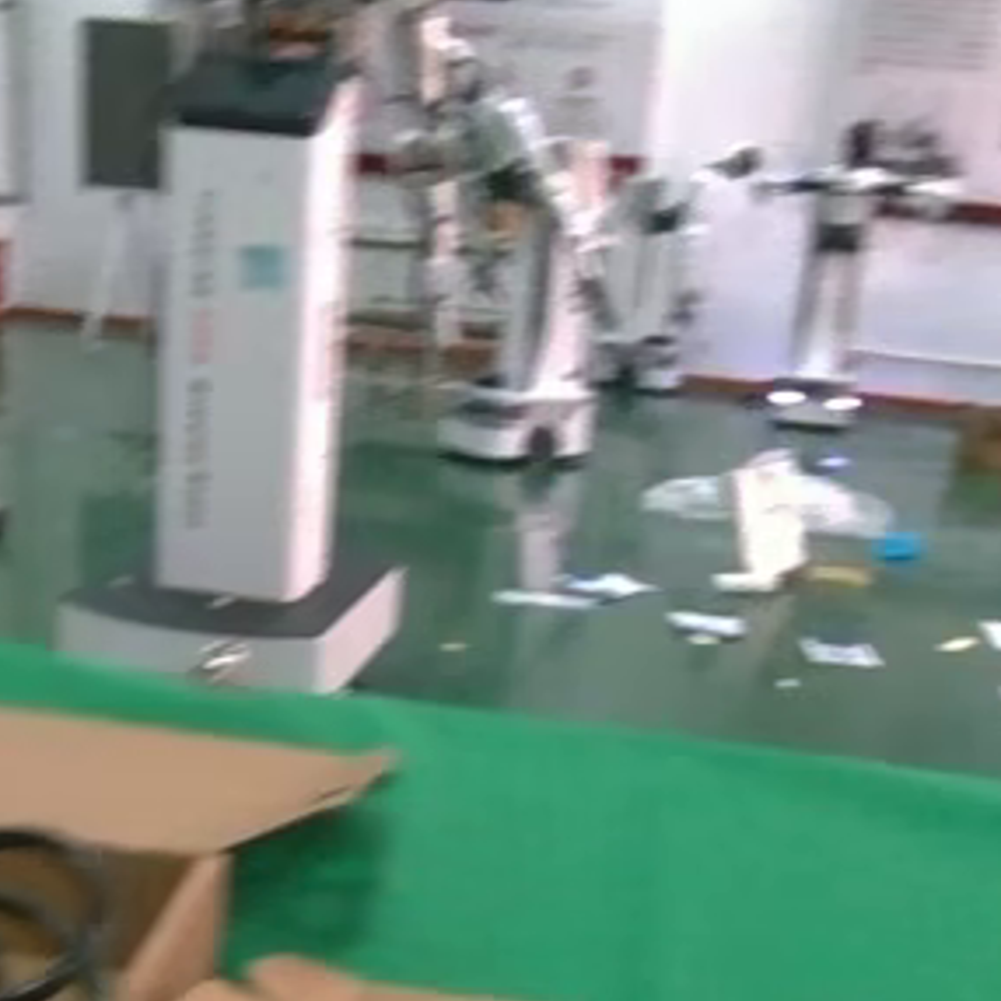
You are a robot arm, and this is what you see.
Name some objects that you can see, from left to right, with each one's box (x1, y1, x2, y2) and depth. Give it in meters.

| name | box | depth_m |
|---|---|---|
| white robot | [399, 46, 612, 466] | 5.538 |
| white robot | [612, 147, 763, 396] | 6.266 |
| clear plastic bag | [640, 469, 892, 539] | 5.012 |
| white robot | [756, 119, 962, 430] | 6.352 |

